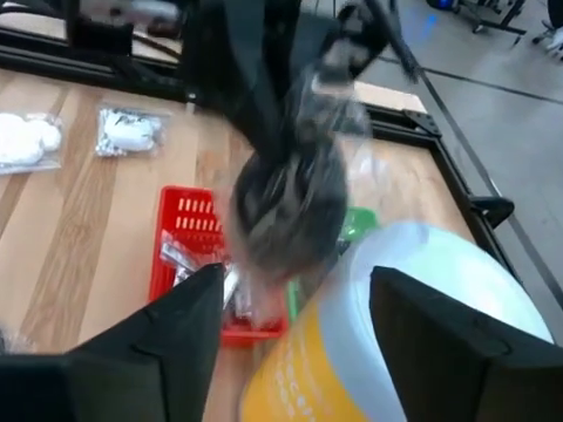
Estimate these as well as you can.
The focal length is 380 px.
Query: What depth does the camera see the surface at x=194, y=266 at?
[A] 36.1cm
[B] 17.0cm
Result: A
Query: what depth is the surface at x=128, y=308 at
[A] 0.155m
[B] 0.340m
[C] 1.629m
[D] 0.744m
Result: B
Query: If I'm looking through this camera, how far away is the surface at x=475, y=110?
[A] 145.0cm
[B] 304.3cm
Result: B
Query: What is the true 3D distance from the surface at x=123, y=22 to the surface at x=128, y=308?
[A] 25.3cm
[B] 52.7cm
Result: A
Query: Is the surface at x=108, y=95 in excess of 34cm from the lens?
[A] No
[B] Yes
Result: B
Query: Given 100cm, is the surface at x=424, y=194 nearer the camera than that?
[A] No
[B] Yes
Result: B
